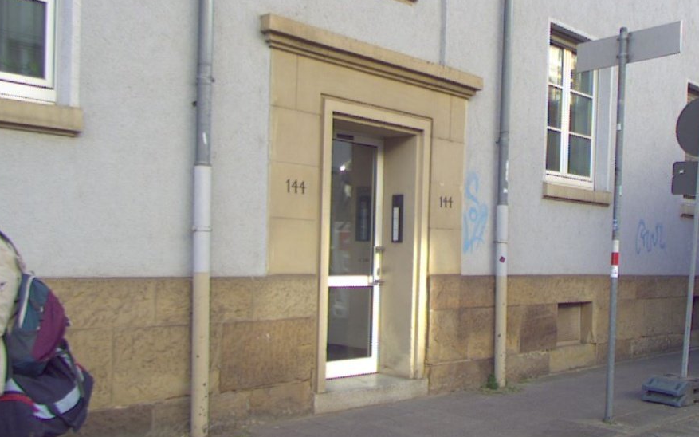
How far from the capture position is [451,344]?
7.52 metres

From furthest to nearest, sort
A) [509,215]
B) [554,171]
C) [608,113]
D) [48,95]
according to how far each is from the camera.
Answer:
[608,113], [554,171], [509,215], [48,95]

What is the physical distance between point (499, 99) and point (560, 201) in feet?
5.11

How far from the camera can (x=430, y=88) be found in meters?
7.35

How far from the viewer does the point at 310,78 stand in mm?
6396

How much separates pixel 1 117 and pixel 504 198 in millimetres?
4854

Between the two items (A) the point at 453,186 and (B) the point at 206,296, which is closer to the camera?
(B) the point at 206,296

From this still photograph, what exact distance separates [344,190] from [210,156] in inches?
129

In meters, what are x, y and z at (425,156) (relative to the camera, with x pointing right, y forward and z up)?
(0.71, 7.32, 0.55)

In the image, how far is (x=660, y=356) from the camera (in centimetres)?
1023

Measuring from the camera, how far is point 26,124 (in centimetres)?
487

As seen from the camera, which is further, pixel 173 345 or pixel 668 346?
pixel 668 346

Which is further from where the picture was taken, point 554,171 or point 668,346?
point 668,346

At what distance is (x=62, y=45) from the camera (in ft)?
17.0

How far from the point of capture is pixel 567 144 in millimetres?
9385

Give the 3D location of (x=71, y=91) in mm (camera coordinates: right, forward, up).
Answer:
(-1713, 5077, 754)

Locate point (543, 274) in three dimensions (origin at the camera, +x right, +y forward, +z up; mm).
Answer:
(2155, 8652, -604)

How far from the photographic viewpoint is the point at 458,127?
300 inches

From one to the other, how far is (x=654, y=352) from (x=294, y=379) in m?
6.32

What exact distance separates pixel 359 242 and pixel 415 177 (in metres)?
1.49

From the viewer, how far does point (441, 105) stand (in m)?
7.48

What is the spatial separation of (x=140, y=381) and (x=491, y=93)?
4.54 metres

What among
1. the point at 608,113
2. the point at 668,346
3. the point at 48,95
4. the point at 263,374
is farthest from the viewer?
the point at 668,346
